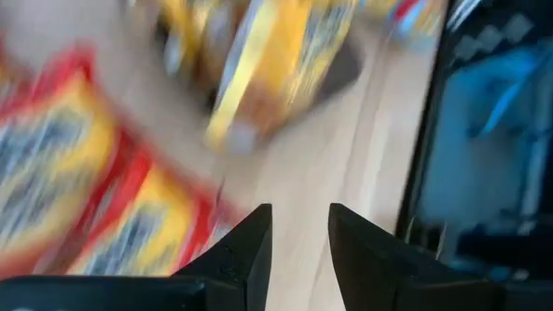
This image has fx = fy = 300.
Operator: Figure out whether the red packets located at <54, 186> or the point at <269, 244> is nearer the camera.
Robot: point at <269, 244>
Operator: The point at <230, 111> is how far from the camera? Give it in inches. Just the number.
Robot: 7.4
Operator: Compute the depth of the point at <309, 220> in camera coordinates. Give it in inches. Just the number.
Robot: 12.6
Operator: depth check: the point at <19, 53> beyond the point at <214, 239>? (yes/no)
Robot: yes
